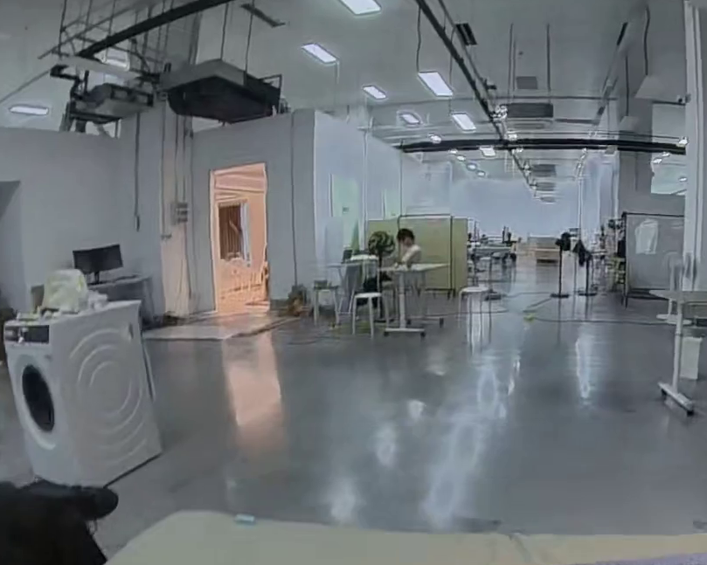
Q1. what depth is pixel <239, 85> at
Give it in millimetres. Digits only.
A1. 6464

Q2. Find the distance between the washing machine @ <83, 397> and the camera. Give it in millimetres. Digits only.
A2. 2205

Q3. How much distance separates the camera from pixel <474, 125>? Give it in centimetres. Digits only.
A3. 732.7

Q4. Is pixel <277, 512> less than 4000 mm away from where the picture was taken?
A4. Yes

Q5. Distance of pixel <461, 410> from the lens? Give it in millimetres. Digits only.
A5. 3030

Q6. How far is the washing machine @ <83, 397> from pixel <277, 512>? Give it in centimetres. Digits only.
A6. 109.3

